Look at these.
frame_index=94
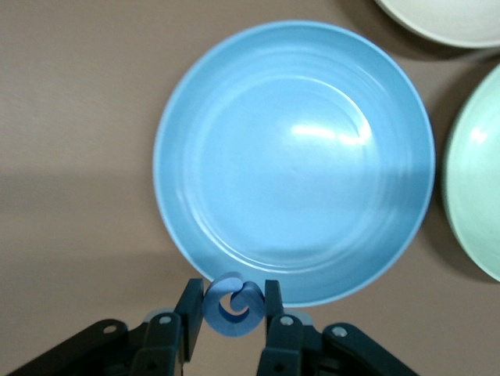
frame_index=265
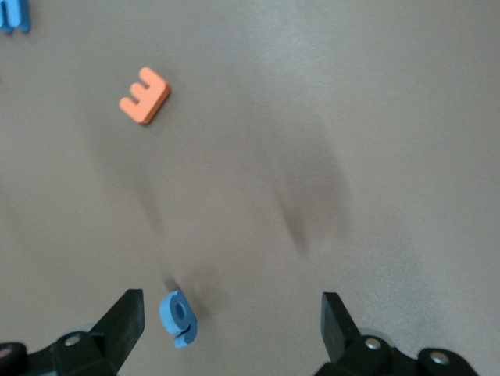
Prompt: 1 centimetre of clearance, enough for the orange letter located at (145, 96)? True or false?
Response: false

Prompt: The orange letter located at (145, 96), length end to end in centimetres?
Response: 3.3 centimetres

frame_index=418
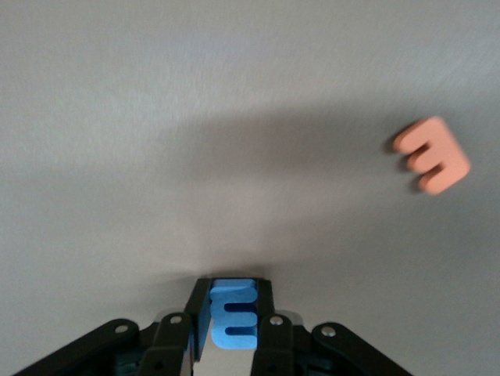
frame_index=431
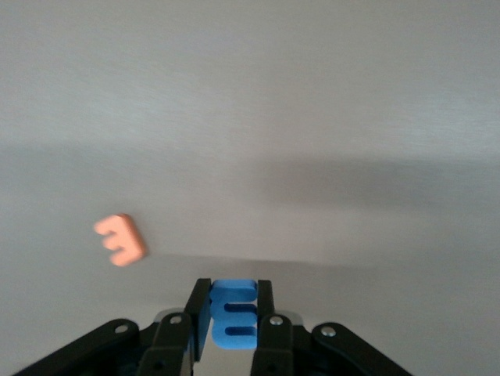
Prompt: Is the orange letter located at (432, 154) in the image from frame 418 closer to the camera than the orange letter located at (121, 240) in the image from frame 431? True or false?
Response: true

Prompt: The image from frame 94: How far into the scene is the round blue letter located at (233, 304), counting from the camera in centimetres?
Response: 15.3 centimetres

